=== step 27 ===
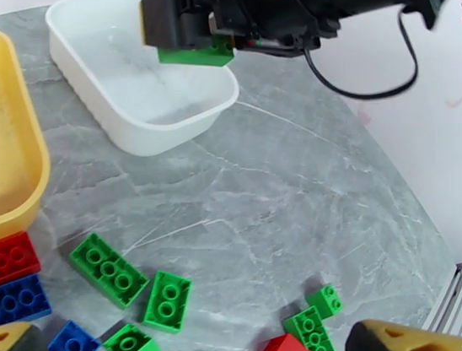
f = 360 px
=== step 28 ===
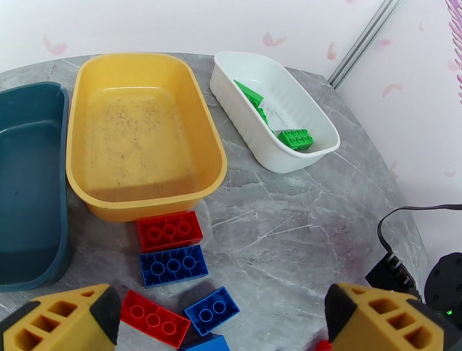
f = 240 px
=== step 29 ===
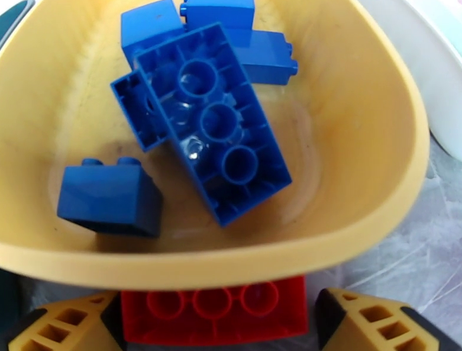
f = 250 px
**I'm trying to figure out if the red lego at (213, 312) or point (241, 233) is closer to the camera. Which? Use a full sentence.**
Between the red lego at (213, 312) and point (241, 233), the lens is nearest to the red lego at (213, 312).

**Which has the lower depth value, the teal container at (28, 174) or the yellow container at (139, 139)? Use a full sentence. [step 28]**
Of the teal container at (28, 174) and the yellow container at (139, 139), the shallower in depth is the teal container.

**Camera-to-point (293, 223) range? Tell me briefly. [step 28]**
The depth of point (293, 223) is 0.325m.

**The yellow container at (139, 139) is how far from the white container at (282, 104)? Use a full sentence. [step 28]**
The distance separating the white container at (282, 104) and the yellow container at (139, 139) is roughly 0.294m.

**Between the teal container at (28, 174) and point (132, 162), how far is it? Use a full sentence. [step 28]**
A straight line from point (132, 162) to the teal container at (28, 174) would be 0.142m long.

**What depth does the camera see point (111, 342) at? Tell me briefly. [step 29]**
The z-distance from the camera to point (111, 342) is 0.066m.

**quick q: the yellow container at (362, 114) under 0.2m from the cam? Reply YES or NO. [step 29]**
YES

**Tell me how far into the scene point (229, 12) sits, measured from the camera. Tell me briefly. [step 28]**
Point (229, 12) has a depth from the camera of 0.408m.

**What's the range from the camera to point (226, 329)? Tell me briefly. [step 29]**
Along the camera's viewing axis, point (226, 329) is 0.072m out.

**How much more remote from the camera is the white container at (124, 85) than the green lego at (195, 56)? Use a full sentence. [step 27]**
Along the depth axis, the white container at (124, 85) lies beyond the green lego at (195, 56) by 0.183m.

